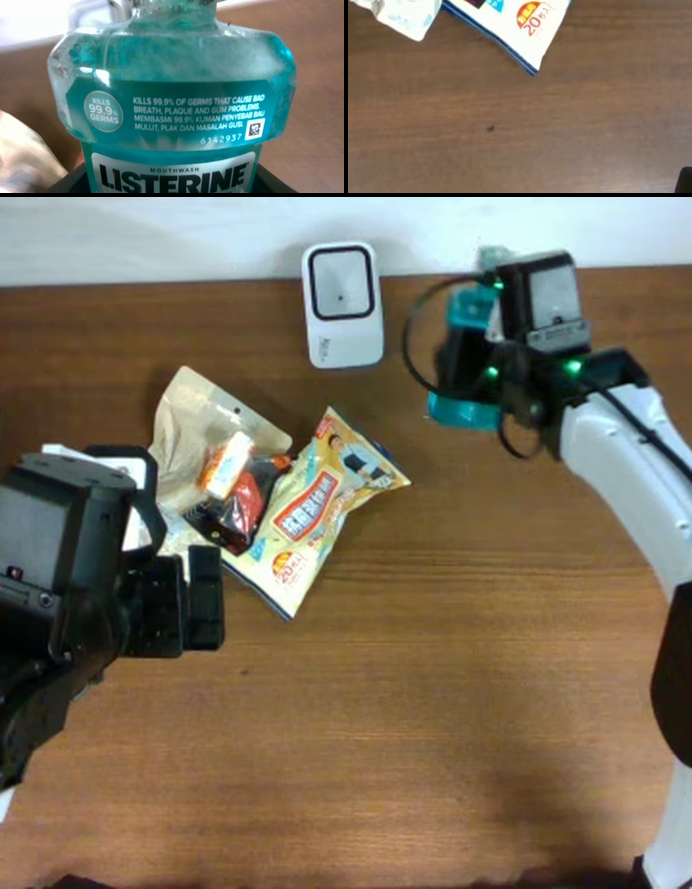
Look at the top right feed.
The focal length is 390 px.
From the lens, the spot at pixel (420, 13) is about 15.3 inches away.
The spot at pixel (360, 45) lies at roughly 15.2 inches from the camera.
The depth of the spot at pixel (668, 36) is 17.4 inches.
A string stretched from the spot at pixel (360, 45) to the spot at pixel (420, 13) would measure 2.8 inches.
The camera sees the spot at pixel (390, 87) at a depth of 15.3 inches.
